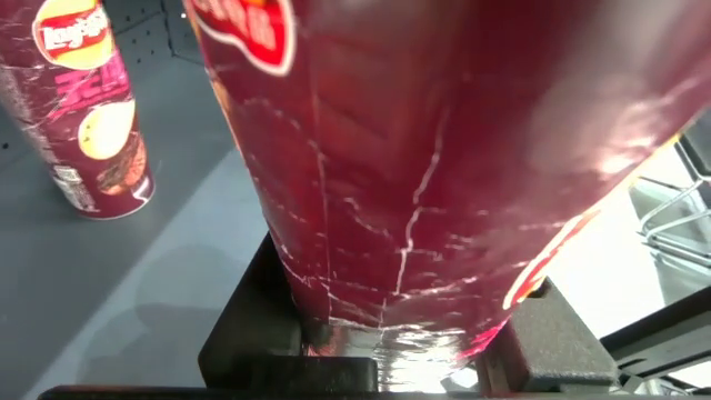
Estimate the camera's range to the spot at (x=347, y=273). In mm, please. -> ~60 millimeters
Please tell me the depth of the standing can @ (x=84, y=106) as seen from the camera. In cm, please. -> ~23.7 centimeters
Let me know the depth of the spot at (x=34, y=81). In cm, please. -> ~20.7 centimeters
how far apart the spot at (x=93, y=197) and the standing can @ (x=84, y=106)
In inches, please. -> ~3.1 inches
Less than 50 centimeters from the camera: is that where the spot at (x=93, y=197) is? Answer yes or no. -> yes
